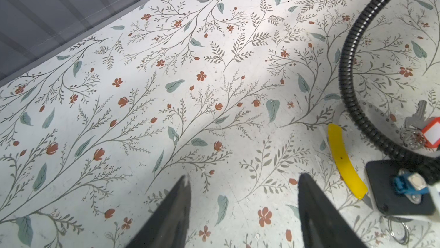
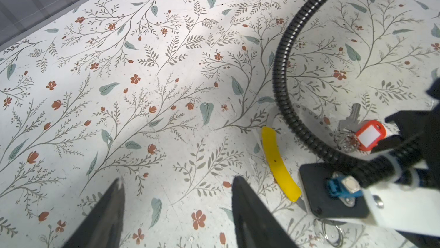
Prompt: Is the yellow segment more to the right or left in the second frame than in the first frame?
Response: Left.

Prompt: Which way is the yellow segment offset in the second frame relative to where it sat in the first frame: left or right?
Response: Left.

